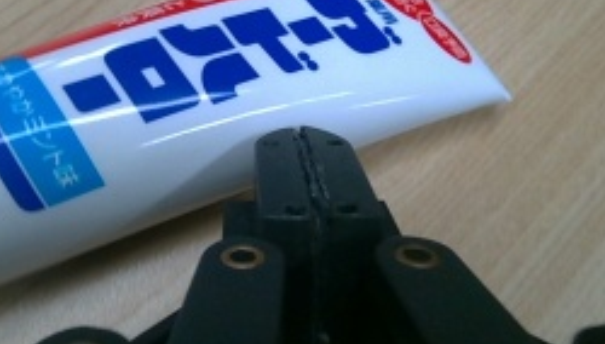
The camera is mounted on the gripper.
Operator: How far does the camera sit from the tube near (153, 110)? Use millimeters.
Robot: 102 millimetres
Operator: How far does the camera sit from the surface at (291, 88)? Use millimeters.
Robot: 97 millimetres
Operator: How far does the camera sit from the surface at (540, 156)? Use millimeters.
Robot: 138 millimetres
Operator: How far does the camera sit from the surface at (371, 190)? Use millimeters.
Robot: 81 millimetres
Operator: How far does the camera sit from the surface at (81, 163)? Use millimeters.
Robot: 96 millimetres
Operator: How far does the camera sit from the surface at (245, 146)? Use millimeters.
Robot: 94 millimetres
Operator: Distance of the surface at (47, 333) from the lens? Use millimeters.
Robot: 108 millimetres
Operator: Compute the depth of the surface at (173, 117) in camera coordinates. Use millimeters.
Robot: 103 millimetres
